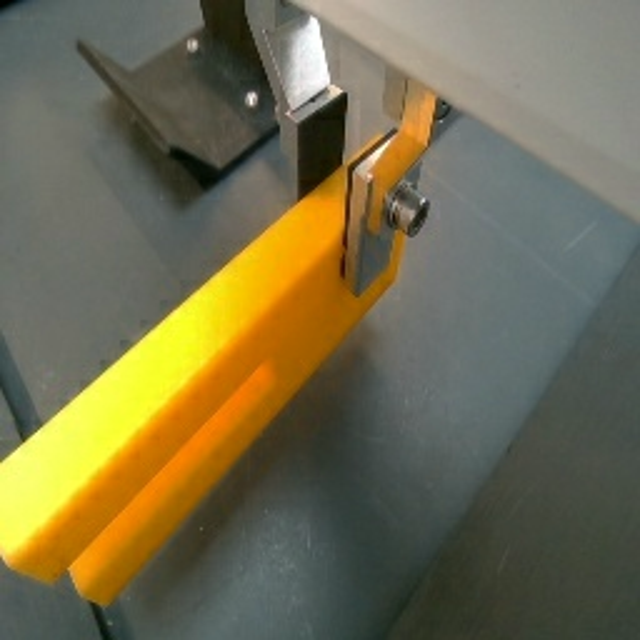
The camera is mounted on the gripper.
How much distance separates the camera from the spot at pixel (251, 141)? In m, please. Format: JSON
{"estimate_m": 0.265}
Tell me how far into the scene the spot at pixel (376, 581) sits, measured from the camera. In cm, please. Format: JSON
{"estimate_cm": 16.0}
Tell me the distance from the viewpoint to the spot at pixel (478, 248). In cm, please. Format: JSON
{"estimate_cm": 22.9}
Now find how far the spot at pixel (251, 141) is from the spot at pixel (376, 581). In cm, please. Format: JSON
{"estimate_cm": 21.2}
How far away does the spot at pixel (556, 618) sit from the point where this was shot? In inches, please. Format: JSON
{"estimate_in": 4.6}
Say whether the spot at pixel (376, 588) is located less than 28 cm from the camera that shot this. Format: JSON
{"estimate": true}
